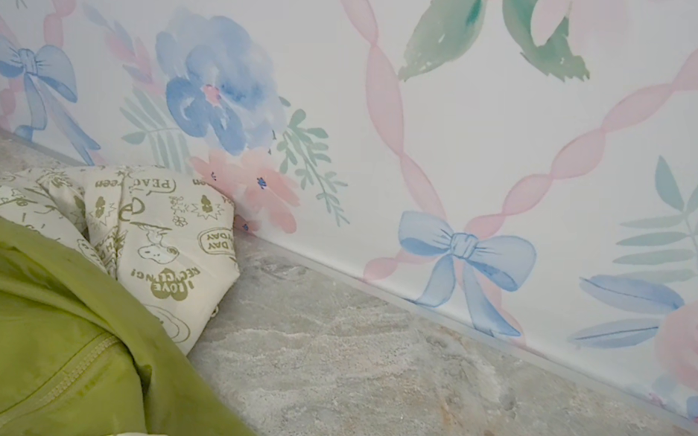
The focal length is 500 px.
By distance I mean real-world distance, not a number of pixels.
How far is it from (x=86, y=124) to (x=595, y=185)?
60.1 cm

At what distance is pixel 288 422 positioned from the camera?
0.419m

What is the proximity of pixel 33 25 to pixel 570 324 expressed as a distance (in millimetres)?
680

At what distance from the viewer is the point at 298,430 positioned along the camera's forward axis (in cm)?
41.5

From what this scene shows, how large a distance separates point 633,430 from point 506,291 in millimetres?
174

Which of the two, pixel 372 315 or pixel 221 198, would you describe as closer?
pixel 372 315

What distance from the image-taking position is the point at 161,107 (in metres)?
0.609

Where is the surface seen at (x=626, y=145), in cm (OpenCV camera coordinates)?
(22.6, -5.3, 40.9)

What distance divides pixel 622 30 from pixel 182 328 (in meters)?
0.422

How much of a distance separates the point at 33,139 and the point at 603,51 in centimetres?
71.7

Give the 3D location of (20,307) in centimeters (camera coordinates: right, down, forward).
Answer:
(-23.1, 6.2, 36.0)

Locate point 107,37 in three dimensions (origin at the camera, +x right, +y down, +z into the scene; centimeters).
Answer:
(-26.1, -17.8, 59.5)

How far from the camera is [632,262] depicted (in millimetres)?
447

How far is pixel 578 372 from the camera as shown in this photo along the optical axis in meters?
0.497

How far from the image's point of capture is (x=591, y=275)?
1.542 ft

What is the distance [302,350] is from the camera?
0.480 meters

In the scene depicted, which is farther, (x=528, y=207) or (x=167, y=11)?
(x=167, y=11)

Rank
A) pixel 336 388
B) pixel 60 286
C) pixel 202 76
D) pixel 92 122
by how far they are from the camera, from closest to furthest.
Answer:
1. pixel 60 286
2. pixel 336 388
3. pixel 202 76
4. pixel 92 122

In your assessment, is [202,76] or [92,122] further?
[92,122]

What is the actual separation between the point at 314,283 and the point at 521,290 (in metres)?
0.222

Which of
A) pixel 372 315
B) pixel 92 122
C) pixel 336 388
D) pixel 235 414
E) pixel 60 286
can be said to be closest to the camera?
pixel 60 286

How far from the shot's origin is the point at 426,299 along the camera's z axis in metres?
0.568

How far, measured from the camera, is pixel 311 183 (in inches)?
22.29
